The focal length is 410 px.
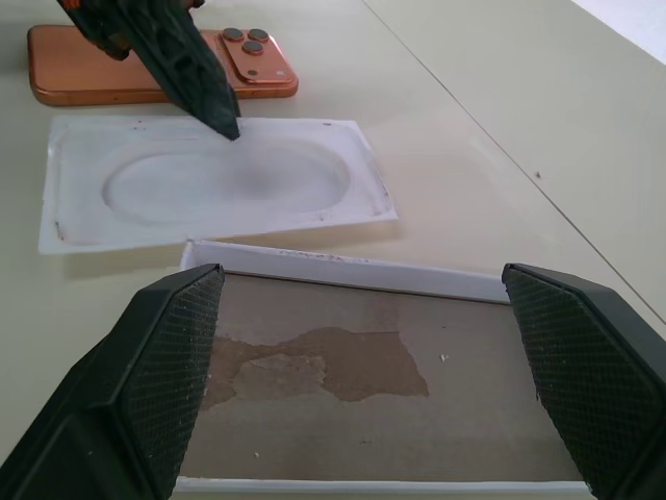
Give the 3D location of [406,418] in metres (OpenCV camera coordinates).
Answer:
(0.032, 0.069, 0.167)

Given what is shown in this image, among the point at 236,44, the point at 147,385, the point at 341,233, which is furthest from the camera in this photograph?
the point at 236,44

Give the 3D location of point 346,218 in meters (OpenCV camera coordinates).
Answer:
(0.010, -0.018, 0.230)

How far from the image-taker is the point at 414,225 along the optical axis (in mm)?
238

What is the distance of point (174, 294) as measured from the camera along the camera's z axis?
74 millimetres

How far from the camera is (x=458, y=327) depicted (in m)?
0.199

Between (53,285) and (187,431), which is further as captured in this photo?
(53,285)

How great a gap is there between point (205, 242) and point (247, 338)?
0.049 m

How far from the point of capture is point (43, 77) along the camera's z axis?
0.239 m

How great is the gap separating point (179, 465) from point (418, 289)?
0.155 meters

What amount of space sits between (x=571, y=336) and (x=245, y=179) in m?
0.190

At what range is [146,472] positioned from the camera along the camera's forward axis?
6.1 centimetres

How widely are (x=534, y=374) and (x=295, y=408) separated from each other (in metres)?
0.099

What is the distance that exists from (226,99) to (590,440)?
22.8 cm

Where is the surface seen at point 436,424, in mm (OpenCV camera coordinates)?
(45, 72, 169)

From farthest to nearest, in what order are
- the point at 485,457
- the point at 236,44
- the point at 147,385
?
the point at 236,44 → the point at 485,457 → the point at 147,385

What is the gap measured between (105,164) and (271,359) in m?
0.139

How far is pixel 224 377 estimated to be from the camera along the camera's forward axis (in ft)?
0.529

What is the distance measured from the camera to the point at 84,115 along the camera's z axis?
23.8 cm

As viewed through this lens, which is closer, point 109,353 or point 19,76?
point 109,353

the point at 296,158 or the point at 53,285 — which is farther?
the point at 296,158

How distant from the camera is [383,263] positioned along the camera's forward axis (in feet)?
0.659

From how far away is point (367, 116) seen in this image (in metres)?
0.302
